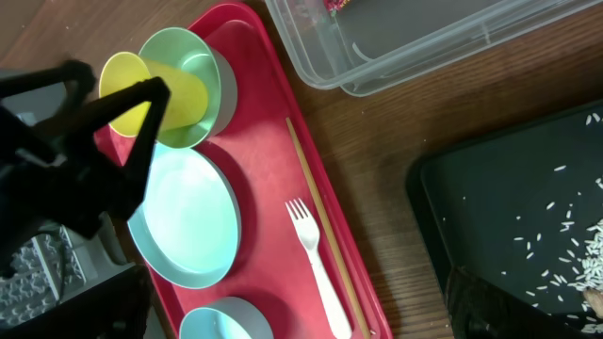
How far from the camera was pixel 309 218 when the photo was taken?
1.017 feet

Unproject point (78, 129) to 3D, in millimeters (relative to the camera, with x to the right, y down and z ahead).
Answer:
(-113, -20, 156)

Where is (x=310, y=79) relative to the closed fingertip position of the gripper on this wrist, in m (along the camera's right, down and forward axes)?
(0.007, -0.089, 0.091)

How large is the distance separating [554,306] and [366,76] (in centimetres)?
23.7

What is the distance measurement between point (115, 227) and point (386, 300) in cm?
39.5

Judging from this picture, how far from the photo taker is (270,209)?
0.334 metres

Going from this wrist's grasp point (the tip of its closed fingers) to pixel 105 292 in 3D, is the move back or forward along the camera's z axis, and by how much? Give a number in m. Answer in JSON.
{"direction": "back", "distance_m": 0.021}

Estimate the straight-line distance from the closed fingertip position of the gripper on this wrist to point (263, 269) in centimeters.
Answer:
27.3

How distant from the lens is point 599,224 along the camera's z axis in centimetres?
21.8

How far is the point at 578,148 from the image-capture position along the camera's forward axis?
0.217m

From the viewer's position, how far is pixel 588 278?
226mm

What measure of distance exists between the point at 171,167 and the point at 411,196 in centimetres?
28.1

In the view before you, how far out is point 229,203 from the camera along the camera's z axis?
1.152 ft

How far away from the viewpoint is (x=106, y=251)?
17.12 inches

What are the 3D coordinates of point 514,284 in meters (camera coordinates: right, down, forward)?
(0.177, 0.095, 0.248)

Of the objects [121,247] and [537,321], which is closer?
[537,321]

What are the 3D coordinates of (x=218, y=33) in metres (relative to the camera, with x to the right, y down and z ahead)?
(-0.087, -0.145, 0.328)

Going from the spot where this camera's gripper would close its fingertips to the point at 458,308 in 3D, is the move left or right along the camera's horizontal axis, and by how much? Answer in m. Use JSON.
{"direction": "right", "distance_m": 0.046}

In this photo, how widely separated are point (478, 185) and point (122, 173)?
260mm

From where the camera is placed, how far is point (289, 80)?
0.305 m

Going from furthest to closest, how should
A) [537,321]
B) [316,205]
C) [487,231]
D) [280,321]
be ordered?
[280,321] > [316,205] > [487,231] > [537,321]

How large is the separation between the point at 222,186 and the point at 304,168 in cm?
10.6

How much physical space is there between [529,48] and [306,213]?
227 millimetres

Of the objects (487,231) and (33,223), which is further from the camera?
(487,231)

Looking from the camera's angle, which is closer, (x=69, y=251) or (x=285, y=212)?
(x=285, y=212)

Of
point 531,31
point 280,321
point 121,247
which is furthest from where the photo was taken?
point 121,247

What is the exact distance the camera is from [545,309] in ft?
0.793
